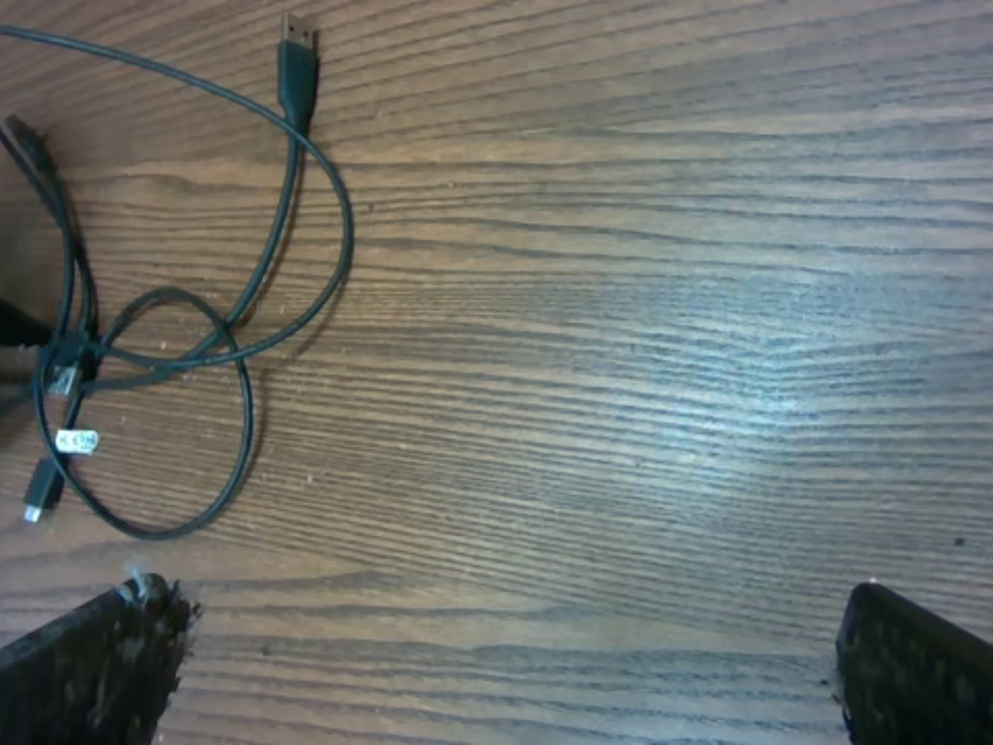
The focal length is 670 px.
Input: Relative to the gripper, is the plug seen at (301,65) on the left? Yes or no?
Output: yes
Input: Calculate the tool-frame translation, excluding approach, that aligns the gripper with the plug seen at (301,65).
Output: It's 9 cm to the left and 7 cm up in the gripper's frame.
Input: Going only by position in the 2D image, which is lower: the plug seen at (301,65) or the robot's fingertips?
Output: In the 2D image, the robot's fingertips appear lower than the plug seen at (301,65).
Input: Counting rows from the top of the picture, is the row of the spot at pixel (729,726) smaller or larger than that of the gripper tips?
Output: The row number is larger for the spot at pixel (729,726).
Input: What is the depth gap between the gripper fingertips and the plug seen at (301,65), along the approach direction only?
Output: I'd say 23 cm.
